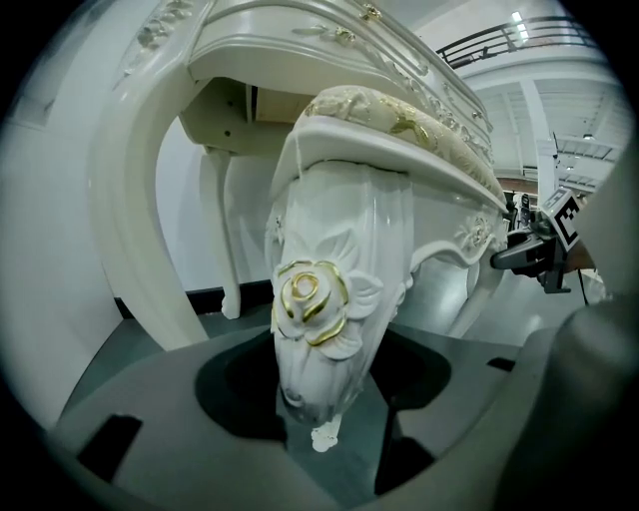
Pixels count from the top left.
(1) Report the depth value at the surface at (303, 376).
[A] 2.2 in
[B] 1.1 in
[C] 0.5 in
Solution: A
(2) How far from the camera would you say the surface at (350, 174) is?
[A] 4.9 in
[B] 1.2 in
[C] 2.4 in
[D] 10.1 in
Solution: C
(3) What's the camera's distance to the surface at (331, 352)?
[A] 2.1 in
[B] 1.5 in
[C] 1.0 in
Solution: A
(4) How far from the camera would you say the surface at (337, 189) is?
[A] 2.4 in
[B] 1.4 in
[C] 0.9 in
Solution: A
